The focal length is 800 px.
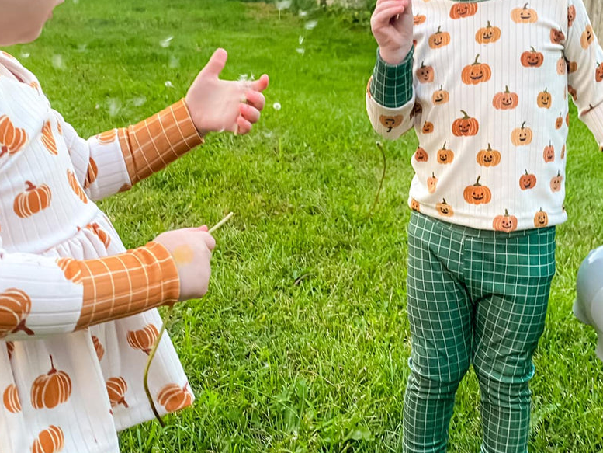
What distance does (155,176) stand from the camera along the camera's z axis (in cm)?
375

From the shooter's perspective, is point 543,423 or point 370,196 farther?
point 370,196

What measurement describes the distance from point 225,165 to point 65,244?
2.89m

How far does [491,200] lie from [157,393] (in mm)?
677

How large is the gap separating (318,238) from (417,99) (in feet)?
5.14

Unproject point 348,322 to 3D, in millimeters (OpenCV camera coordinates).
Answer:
(145, 291, 2483)

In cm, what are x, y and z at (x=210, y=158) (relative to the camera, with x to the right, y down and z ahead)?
(-45, -34, 402)

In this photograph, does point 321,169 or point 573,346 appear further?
point 321,169

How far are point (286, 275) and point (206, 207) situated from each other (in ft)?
2.36

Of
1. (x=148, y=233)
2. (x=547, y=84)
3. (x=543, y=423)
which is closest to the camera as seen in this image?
(x=547, y=84)

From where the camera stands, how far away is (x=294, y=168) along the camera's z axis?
12.8 ft

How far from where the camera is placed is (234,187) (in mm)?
3640

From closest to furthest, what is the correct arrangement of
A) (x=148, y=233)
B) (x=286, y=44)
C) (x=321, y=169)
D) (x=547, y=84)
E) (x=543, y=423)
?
(x=547, y=84), (x=543, y=423), (x=148, y=233), (x=321, y=169), (x=286, y=44)

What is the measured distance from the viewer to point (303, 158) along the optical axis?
4.05 meters

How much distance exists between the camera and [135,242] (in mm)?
3113

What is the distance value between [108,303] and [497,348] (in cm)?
90

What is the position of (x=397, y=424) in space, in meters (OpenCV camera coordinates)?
(0.24, 0.49, 2.03)

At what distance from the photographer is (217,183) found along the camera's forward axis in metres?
3.68

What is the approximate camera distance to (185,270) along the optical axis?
3.21ft

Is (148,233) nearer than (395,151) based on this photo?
Yes

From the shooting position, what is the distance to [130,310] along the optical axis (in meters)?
0.95

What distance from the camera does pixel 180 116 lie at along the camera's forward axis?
1319mm

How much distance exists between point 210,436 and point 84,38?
644cm
